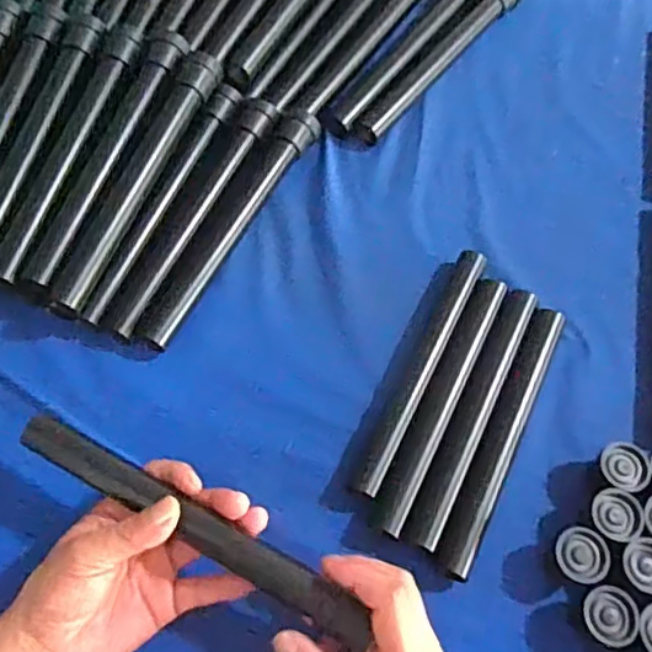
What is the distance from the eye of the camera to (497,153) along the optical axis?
643mm

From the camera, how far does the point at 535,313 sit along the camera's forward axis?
0.56 m

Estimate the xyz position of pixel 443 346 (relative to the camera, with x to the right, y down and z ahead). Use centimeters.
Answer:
(9.1, 1.6, 53.9)

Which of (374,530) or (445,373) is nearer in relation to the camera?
(374,530)

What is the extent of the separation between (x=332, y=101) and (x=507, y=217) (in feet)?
0.62

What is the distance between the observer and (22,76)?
1.883 feet

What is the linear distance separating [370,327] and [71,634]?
29.7 centimetres

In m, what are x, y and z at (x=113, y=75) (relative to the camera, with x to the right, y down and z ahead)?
(-0.177, -0.209, 0.582)

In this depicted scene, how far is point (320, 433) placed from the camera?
519mm

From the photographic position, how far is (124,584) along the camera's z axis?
42.8 cm

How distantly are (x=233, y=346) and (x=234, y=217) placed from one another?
11.4cm

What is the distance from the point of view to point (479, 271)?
1.858 feet

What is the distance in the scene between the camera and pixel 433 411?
515 mm

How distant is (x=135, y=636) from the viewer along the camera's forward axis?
16.60 inches

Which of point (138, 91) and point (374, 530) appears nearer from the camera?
point (374, 530)

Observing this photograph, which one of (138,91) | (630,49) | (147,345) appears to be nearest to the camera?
(147,345)

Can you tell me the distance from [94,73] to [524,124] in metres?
0.39

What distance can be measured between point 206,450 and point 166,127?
0.867ft

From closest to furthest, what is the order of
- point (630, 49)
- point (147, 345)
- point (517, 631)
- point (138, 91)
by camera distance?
1. point (517, 631)
2. point (147, 345)
3. point (138, 91)
4. point (630, 49)

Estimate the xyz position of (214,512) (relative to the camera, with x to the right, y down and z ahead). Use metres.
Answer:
(-0.069, 0.115, 0.431)

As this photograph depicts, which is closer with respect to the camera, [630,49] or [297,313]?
[297,313]

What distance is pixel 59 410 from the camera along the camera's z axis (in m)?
0.50

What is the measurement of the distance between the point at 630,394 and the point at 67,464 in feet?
1.38
